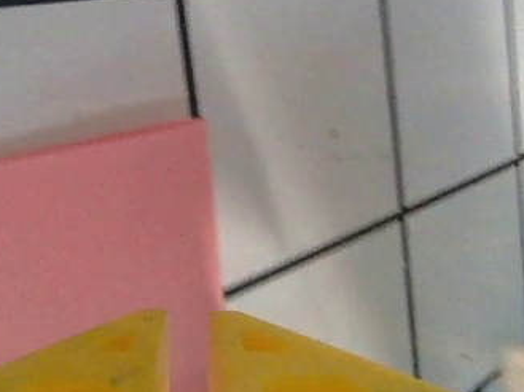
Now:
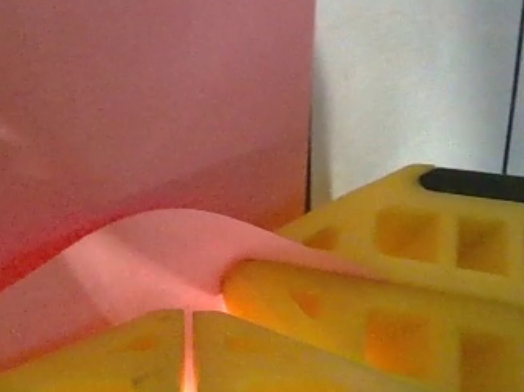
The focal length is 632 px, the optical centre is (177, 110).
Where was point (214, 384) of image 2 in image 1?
on the gripper
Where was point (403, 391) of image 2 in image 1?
on the gripper
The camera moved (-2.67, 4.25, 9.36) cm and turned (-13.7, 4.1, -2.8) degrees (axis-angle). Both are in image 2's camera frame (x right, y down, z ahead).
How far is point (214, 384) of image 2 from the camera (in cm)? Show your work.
In image 1: it moves with the camera, so can't triangulate
Estimated depth ≈ 6.9 cm
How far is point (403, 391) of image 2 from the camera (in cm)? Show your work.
In image 1: it moves with the camera, so can't triangulate
Estimated depth ≈ 6.8 cm
